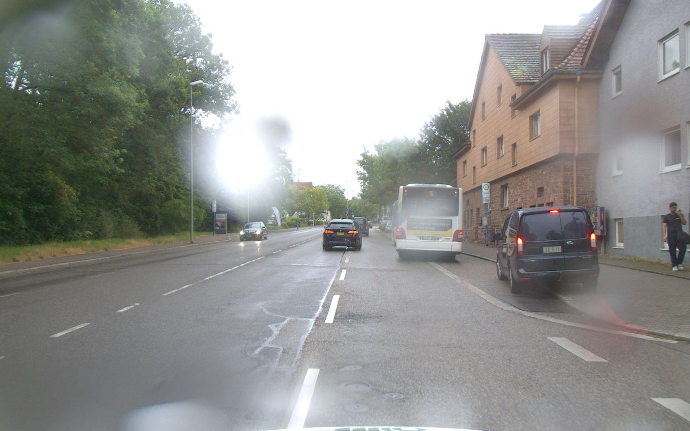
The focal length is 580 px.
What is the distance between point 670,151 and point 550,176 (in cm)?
643

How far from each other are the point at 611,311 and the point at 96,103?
22741 millimetres

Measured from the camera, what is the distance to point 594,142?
22748mm

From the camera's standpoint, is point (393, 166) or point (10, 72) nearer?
point (10, 72)

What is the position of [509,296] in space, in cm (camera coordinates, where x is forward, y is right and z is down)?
(1220, 333, 169)

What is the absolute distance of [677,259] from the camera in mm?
15581

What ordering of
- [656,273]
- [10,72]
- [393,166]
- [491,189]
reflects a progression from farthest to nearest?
1. [393,166]
2. [491,189]
3. [10,72]
4. [656,273]

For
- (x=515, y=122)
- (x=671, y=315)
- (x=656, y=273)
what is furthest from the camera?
(x=515, y=122)

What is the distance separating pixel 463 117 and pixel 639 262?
101ft

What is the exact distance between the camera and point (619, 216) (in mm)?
21249

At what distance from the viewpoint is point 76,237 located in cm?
3019

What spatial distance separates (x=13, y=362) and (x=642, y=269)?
1563 cm

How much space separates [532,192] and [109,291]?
67.0ft

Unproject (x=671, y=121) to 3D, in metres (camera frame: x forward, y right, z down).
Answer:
(17.72, 9.80, -2.64)

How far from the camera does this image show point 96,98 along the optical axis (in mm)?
23938

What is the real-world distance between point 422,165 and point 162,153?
794 inches

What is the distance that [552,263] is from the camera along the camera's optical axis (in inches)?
477

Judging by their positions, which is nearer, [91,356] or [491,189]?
[91,356]

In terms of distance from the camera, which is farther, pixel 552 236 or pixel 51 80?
pixel 51 80

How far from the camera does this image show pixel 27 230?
26.9m

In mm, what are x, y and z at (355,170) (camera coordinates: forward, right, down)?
(65624, 601, -4476)

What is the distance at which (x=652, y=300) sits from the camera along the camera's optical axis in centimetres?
1072

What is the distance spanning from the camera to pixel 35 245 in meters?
24.8
